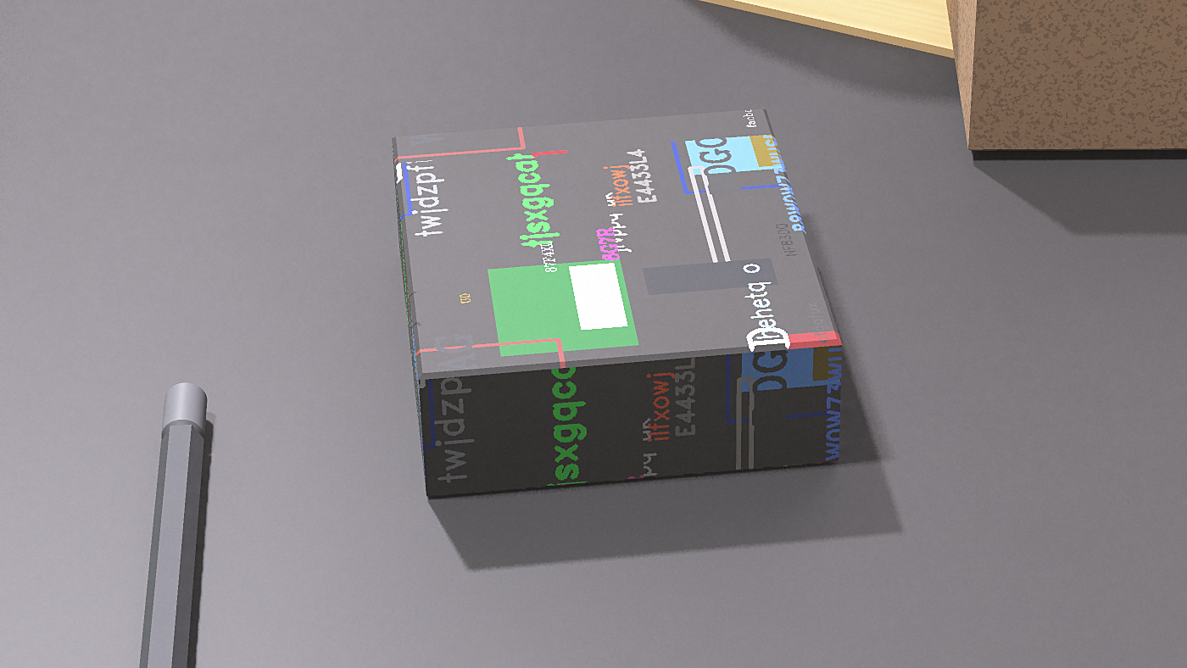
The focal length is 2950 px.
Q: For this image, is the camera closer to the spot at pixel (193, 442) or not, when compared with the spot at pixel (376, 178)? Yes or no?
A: Yes.
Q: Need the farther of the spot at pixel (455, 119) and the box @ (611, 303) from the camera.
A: It's the spot at pixel (455, 119).
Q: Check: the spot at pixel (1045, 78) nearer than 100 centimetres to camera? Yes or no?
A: Yes.
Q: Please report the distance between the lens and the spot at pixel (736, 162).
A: It's 56.7 centimetres away.
